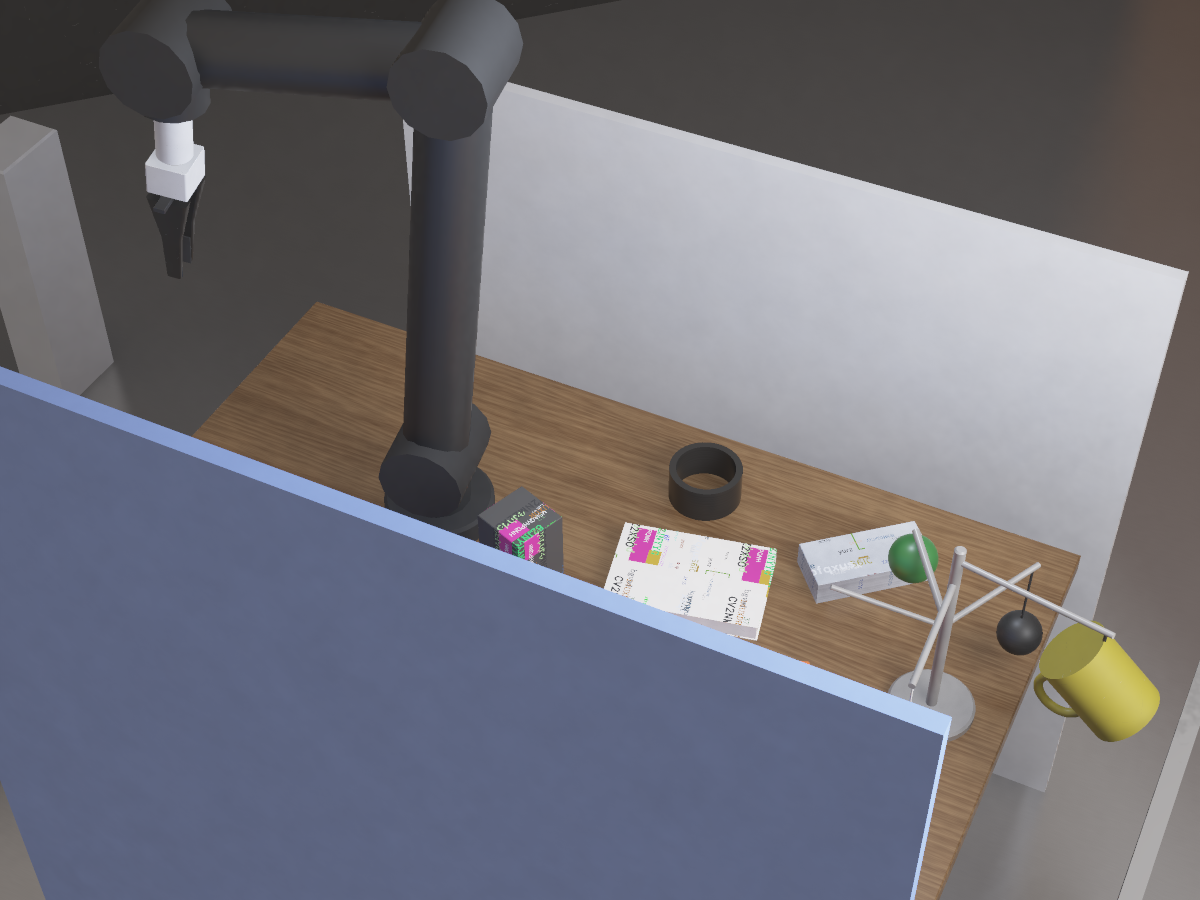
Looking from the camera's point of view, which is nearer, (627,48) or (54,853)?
(54,853)

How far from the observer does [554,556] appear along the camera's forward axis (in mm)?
2186

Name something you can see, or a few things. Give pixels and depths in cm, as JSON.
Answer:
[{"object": "ball", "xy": [910, 559], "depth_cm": 212.1}]

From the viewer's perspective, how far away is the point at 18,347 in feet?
12.20

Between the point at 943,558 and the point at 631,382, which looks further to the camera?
the point at 631,382

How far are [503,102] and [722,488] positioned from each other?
68.9 centimetres

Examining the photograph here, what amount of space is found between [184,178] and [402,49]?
0.35m

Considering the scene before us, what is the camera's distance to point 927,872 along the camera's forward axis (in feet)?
6.63

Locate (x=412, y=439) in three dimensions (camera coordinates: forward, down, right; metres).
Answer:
(2.266, -0.013, -0.224)

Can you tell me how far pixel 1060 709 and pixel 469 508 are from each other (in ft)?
2.52

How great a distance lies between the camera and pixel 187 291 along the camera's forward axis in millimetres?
4042

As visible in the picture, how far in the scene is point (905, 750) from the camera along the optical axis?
1508 millimetres

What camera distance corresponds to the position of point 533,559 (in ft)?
7.08

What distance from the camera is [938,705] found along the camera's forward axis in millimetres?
2161

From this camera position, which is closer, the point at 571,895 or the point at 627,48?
the point at 571,895

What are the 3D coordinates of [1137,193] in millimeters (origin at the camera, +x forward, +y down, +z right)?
(4279, -580, 1215)

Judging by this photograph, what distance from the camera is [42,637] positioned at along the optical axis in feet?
6.76

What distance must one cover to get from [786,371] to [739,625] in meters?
0.63
